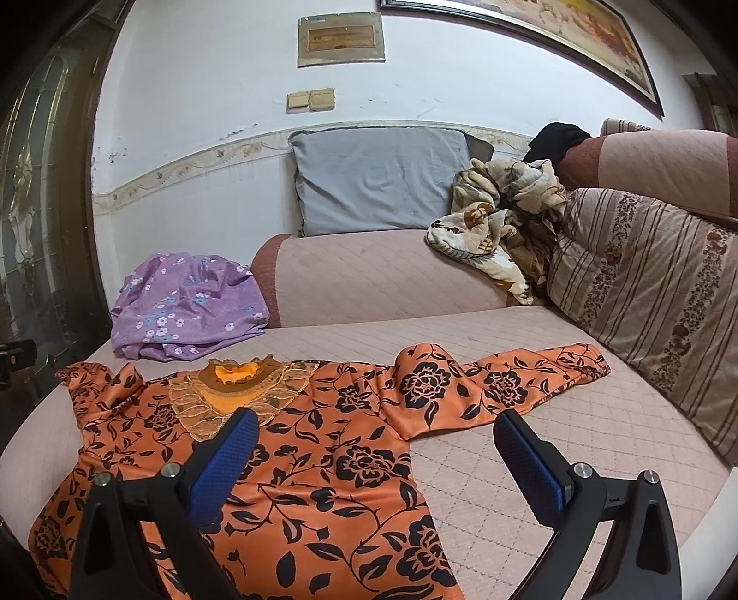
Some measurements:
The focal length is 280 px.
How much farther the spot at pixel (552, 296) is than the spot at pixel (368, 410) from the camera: 31.4 cm.
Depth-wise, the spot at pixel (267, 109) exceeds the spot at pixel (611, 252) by 31.0 cm.
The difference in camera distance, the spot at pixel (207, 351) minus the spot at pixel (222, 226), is -35.0 cm.
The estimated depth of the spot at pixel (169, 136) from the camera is 75.6 cm.
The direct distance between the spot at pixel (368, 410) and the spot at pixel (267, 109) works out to 107.1 cm.
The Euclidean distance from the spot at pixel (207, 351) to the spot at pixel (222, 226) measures 58.8 cm.
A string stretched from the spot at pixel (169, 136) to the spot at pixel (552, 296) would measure 153.2 cm.
